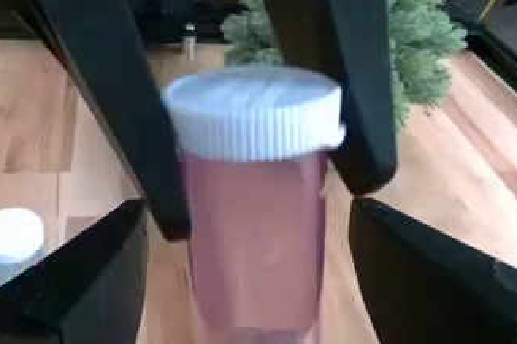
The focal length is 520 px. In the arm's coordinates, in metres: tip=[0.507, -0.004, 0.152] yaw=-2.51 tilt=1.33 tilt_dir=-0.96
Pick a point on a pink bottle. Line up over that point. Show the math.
Pink bottle: at (249, 240)
Spot straight below the gripper: (259, 218)
Gap right in the picture ≈ -0.005 m
Gap up in the picture ≈ -0.017 m
Picture right, in the arm's axes = (cos(yaw), sin(yaw)) = (cos(-2.51), sin(-2.51)) = (-0.807, -0.590)
Picture up, in the arm's axes = (-sin(yaw), cos(yaw)) = (0.590, -0.807)
Move = gap right × picture right + gap up × picture up = -0.005 × (-0.807, -0.590) + (-0.017) × (0.590, -0.807) = (-0.006, 0.017) m
Goal = tip + move = (0.507, -0.004) + (-0.006, 0.017) = (0.501, 0.013) m
Distance to move = √((-0.006)² + 0.017²) = 0.018 m
Already lined up (within 0.02 m)? 0.018 < 0.02, so yes
